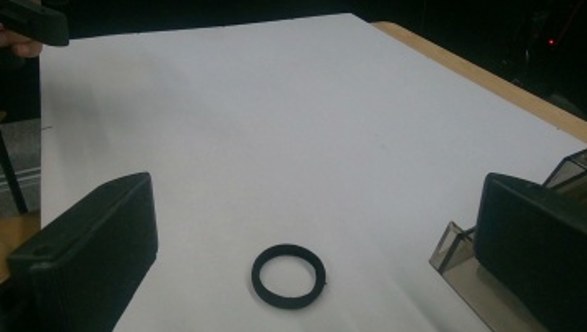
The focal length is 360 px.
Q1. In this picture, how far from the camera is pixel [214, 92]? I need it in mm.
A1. 396 mm

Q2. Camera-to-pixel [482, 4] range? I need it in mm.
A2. 1699 mm

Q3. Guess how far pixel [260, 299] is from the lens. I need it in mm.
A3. 215 mm

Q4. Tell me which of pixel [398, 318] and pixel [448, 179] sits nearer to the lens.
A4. pixel [398, 318]

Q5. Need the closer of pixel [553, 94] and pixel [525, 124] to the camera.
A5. pixel [525, 124]

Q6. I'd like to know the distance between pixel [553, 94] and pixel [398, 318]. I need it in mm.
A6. 2216 mm

